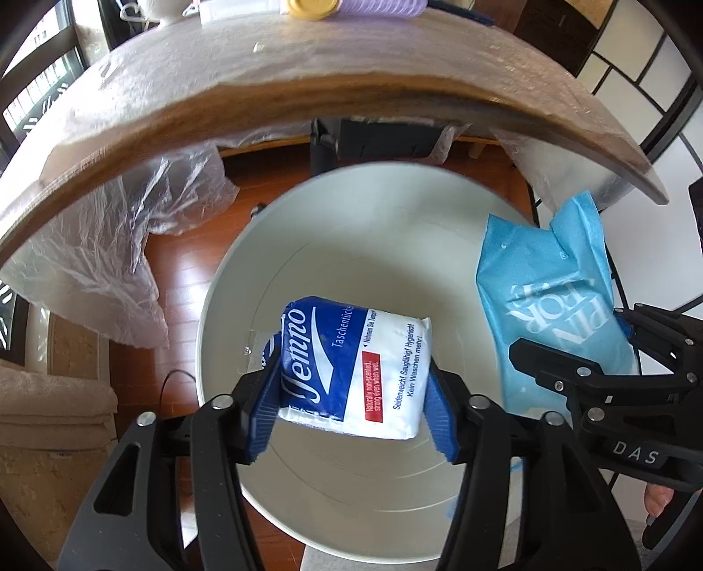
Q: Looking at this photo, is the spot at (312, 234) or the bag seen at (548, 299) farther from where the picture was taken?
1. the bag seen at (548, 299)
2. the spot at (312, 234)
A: 2
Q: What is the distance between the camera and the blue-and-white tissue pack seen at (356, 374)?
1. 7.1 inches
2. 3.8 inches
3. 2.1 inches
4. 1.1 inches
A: 2
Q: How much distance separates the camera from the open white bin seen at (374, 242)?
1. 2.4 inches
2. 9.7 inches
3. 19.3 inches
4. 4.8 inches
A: 2
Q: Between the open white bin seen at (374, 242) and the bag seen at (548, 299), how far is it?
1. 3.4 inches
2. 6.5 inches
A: 2
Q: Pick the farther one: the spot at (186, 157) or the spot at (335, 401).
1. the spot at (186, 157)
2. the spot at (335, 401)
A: 1
